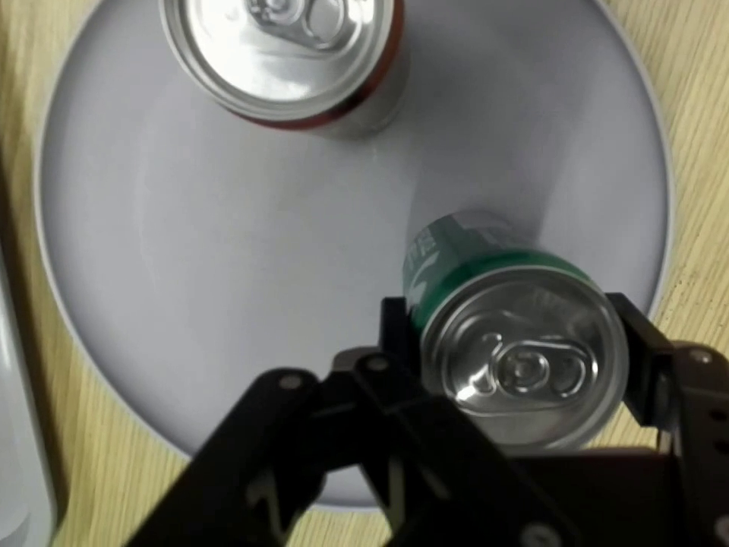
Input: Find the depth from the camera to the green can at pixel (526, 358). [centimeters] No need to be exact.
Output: 14 cm
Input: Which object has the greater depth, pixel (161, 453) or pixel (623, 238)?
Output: Pixel (161, 453)
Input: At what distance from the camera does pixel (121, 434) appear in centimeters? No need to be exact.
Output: 29 cm
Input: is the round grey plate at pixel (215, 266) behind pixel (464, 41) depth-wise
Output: Yep
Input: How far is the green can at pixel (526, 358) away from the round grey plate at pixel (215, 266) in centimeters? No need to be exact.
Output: 16 cm
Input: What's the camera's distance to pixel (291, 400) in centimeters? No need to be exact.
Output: 11 cm
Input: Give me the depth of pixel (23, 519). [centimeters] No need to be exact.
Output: 30 cm
